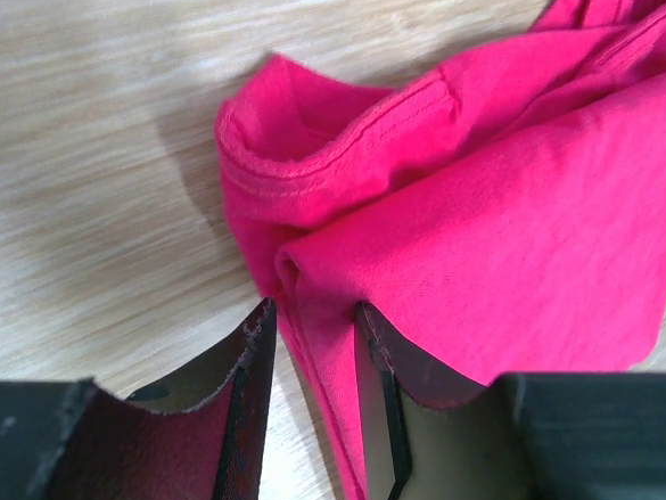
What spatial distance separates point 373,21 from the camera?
0.478ft

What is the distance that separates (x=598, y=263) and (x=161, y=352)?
20.4cm

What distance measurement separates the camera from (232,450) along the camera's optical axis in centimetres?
7.0

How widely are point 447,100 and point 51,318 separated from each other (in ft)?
0.459

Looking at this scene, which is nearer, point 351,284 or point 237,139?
point 237,139

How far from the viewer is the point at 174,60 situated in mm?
120

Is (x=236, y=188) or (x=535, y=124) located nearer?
(x=236, y=188)

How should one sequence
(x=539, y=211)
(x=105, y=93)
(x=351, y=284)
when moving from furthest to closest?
(x=539, y=211) → (x=351, y=284) → (x=105, y=93)

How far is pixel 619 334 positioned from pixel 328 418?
0.626 ft

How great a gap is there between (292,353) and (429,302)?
0.055 metres

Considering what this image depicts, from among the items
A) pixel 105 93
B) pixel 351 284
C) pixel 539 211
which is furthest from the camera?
pixel 539 211

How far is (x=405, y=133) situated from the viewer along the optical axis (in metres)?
0.144

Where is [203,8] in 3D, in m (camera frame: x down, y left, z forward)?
(-0.065, 0.035, 0.119)

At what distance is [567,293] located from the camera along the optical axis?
0.216 metres

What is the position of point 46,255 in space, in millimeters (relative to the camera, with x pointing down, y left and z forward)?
(2, 78, 120)

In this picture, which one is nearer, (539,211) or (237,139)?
(237,139)

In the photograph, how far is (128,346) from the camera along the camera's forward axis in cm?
14.0

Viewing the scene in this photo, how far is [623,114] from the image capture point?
0.590ft

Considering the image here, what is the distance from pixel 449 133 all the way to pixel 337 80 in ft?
0.145

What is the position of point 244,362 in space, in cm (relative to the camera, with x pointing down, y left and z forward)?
(2.3, 1.8, 9.1)

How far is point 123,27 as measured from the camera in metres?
0.112

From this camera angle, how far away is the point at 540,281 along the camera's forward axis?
0.655 feet

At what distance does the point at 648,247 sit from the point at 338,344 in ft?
0.629
